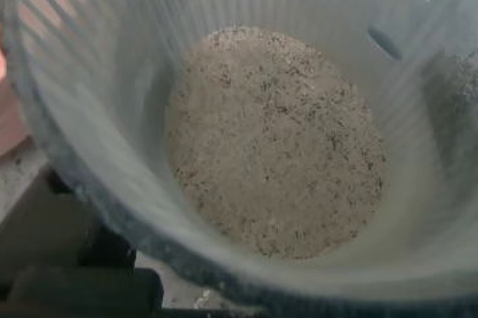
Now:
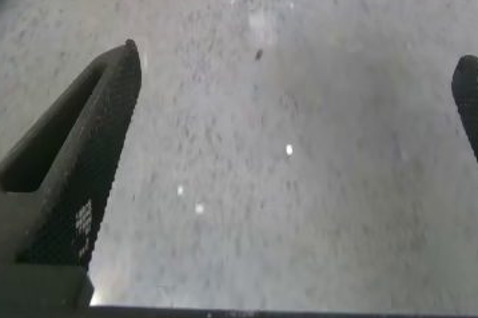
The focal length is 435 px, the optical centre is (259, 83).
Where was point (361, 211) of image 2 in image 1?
out of view
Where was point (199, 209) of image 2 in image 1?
out of view
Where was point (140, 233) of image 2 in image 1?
out of view
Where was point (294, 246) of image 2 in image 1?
out of view
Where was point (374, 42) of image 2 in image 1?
out of view
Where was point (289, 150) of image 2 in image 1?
out of view
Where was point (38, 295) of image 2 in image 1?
on the gripper
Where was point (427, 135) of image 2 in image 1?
out of view
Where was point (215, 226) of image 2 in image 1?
out of view
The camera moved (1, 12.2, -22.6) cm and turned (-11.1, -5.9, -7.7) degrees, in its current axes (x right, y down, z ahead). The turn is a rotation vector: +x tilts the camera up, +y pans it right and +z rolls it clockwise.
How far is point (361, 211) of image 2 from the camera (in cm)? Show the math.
Same point in image 1: out of view, so can't triangulate
Depth by eye ≈ 33.6 cm
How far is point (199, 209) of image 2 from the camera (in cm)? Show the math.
Same point in image 1: out of view, so can't triangulate
Depth by eye ≈ 33.9 cm
